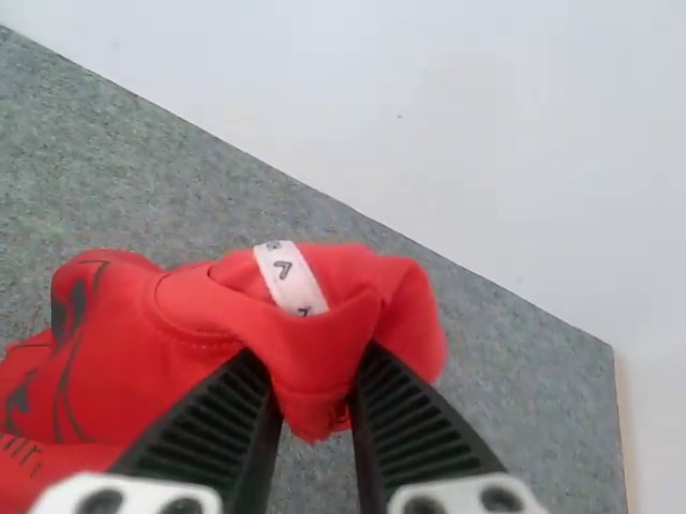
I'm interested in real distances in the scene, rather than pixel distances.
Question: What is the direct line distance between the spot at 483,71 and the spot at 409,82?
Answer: 5.6 cm.

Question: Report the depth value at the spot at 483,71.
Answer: 35.9 cm.

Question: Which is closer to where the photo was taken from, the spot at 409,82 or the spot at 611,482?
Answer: The spot at 409,82.

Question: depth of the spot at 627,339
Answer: 56.0 cm.

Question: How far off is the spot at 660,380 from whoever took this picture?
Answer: 54.2 cm.

